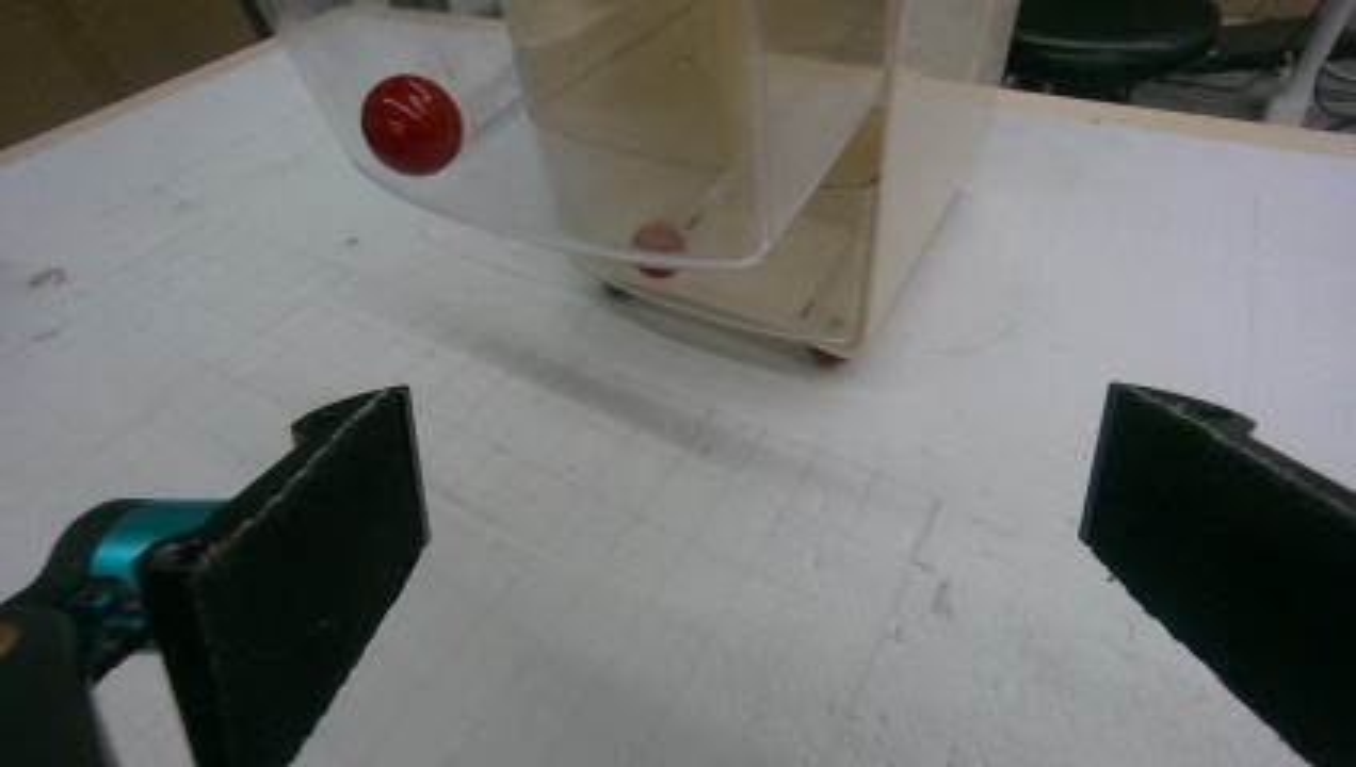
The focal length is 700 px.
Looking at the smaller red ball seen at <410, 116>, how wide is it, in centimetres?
Around 1.7 cm.
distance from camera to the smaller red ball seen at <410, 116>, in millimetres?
Around 120 mm.
